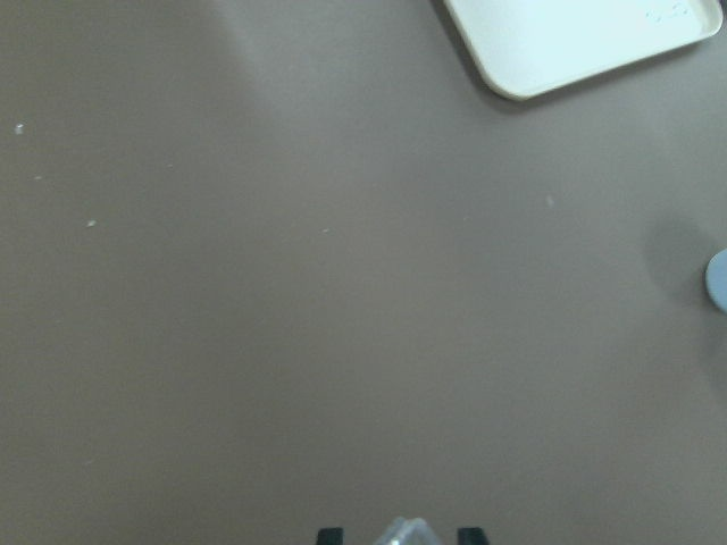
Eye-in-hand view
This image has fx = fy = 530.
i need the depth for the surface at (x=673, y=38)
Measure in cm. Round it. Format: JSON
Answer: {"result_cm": 53}
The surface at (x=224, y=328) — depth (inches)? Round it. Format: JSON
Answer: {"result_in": 14}
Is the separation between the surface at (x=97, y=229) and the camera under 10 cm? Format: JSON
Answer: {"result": false}
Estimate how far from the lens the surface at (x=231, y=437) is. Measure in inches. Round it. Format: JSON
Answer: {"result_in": 13}
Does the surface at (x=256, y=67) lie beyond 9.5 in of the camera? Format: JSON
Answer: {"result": true}
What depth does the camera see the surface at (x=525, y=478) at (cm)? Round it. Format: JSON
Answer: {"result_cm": 38}
